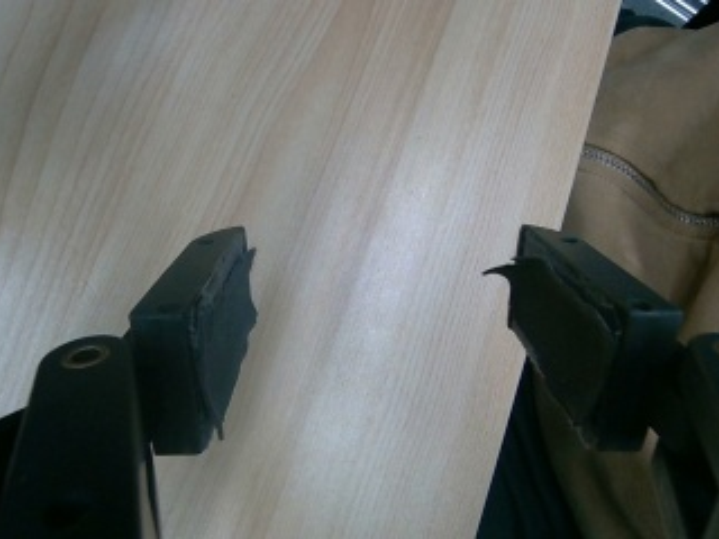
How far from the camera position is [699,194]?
0.234 meters

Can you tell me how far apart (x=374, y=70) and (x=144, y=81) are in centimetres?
9.1

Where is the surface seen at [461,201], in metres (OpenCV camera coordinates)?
(0.044, -0.029, 0.210)

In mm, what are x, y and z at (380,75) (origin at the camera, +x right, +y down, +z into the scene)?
(9, -82, 206)

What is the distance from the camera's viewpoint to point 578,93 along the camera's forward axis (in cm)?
23.4

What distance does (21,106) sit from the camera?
0.167 meters

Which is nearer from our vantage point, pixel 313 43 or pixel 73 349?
pixel 73 349

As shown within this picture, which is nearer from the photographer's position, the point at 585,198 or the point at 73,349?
the point at 73,349

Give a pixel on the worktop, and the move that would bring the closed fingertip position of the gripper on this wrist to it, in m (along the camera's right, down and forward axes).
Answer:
(210, 135), offset (-0.059, -0.046, 0.076)

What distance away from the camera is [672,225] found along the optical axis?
0.750 ft

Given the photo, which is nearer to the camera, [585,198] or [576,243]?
[576,243]

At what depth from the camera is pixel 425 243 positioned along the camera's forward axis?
20.3 cm

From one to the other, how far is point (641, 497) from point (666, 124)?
0.178 m

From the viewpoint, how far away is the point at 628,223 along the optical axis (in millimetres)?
228

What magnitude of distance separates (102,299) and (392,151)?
0.409 feet

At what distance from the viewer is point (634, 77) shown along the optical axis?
257mm

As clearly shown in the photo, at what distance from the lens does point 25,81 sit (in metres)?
0.169

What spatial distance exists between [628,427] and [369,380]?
0.121 m
